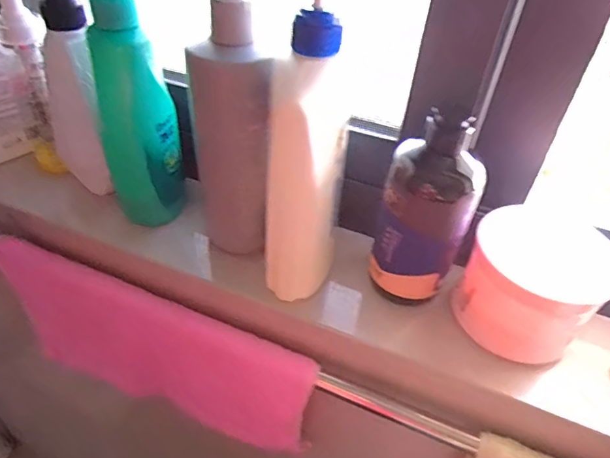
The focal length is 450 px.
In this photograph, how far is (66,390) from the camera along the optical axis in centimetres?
135.1

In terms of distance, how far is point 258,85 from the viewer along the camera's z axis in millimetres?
320

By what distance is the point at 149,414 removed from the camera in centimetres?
140.6

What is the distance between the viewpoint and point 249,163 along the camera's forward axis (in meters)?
0.370

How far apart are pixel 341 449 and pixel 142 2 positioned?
4.335 ft

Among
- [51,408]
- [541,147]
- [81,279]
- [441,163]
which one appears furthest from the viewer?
[51,408]

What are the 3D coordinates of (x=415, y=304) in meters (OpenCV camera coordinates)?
(0.100, 0.069, 0.409)

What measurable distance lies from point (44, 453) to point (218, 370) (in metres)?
1.198

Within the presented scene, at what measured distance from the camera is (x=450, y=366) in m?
0.378

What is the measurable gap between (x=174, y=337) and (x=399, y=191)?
0.920 feet

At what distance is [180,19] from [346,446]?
4.146 feet

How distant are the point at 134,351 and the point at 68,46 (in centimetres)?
32.0

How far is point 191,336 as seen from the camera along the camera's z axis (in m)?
0.455

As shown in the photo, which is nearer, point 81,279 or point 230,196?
point 230,196

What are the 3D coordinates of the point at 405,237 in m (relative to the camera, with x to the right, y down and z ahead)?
(0.079, 0.007, 0.354)

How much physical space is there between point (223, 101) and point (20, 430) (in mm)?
1426

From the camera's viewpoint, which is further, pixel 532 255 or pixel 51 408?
pixel 51 408

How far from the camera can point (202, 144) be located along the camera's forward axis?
0.360m

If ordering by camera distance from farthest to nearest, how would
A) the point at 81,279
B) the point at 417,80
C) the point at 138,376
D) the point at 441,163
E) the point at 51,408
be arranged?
the point at 51,408, the point at 138,376, the point at 81,279, the point at 417,80, the point at 441,163

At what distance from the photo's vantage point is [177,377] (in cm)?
51.4

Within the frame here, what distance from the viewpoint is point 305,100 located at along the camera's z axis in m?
0.281

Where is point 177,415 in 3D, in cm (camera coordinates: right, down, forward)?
(-40.4, 59.1, 142.1)

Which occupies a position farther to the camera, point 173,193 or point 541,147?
point 173,193
